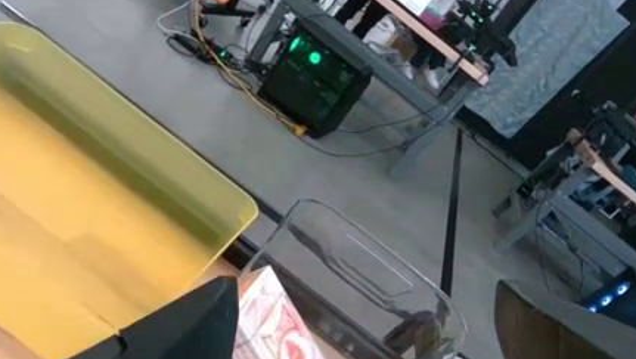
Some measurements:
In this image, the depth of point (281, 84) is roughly 2.90m.
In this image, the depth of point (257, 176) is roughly 2.24m.
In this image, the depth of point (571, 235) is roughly 3.35m.
